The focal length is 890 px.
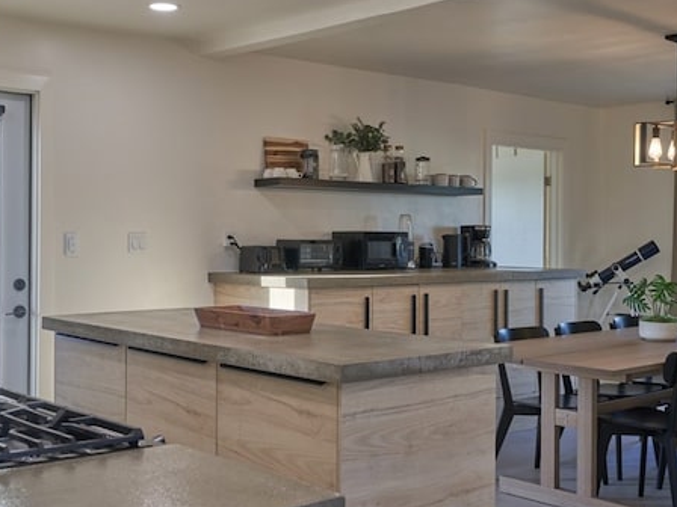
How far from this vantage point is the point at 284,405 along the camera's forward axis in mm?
2401

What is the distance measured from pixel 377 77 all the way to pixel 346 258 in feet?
4.45

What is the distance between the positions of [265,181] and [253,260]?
0.51m

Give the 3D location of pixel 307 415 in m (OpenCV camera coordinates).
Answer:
(-0.08, 0.42, 2.31)

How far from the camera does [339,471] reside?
7.29ft

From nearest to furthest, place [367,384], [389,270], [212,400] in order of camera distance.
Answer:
[367,384] < [212,400] < [389,270]

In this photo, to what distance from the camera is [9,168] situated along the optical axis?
477cm

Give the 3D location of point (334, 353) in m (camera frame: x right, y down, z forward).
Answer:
(-0.01, 0.26, 2.35)

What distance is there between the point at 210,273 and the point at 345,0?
1928mm

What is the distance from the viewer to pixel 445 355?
2360 mm

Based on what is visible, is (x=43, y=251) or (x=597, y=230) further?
(x=597, y=230)

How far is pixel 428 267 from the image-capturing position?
6.46 m

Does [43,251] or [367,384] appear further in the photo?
[43,251]

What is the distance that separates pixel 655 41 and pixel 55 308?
12.4 feet

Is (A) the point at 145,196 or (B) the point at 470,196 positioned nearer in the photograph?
(A) the point at 145,196

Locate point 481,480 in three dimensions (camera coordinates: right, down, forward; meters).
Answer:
(0.40, 0.64, 2.53)

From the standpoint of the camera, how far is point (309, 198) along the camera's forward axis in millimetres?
5956

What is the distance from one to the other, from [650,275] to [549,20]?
371cm

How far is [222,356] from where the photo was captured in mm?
2595

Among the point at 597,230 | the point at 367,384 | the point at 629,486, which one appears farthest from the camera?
the point at 597,230

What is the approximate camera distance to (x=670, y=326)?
4754 mm

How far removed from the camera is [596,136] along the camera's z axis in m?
8.09

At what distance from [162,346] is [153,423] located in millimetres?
331
